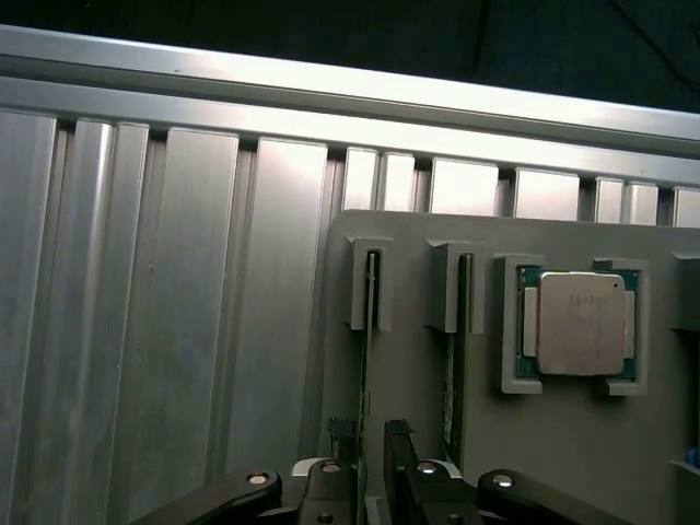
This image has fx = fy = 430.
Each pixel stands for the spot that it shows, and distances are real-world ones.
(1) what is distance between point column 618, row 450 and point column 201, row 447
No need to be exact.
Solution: Best guess: 19 centimeters.
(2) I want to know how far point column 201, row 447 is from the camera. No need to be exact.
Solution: 19 centimeters, roughly.
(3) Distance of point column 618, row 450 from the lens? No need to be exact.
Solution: Looks like 19 centimeters.
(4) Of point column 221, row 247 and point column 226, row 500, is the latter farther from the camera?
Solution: Nope.
